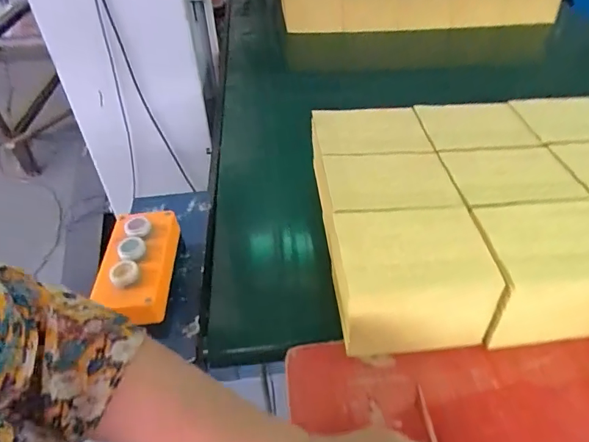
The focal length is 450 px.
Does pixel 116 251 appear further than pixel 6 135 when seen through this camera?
No

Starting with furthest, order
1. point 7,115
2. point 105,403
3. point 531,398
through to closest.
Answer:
1. point 7,115
2. point 531,398
3. point 105,403

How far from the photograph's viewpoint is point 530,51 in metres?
1.455

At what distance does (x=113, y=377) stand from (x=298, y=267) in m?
0.752

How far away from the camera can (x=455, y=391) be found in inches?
19.00

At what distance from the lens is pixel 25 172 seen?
6.987ft

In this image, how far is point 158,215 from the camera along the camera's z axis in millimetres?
568

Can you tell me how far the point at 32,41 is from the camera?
65.86 inches

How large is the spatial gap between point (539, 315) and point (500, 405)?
10.7 centimetres

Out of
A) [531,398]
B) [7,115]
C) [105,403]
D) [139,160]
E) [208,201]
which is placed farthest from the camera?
[7,115]

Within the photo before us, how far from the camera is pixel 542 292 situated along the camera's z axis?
47.0 cm

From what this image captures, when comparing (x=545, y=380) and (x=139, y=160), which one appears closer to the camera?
(x=545, y=380)

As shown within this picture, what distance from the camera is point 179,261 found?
1.961 ft

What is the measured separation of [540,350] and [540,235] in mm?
137

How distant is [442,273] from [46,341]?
359 millimetres

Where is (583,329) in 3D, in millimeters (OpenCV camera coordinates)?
(337, 127, 507)

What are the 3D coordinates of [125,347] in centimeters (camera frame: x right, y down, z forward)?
(-12.0, 9.0, 32.6)

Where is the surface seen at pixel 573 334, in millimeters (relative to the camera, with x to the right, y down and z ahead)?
(330, 134, 514)

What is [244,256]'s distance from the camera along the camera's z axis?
1060mm

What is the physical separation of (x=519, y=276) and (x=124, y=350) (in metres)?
0.394

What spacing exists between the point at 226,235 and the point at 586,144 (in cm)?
72.7

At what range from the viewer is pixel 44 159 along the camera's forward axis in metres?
2.081

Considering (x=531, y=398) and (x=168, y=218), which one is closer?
(x=531, y=398)
